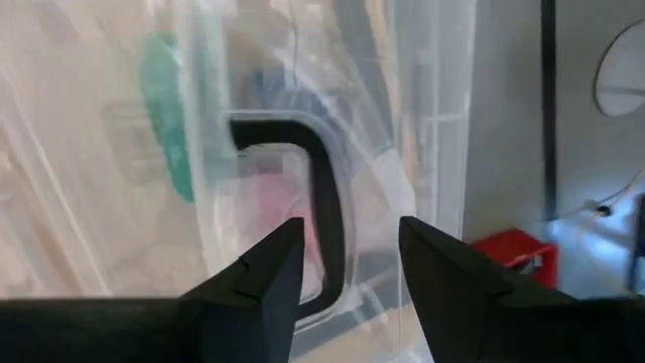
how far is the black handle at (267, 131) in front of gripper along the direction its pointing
19 centimetres
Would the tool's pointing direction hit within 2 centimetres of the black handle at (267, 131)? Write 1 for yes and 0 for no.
0
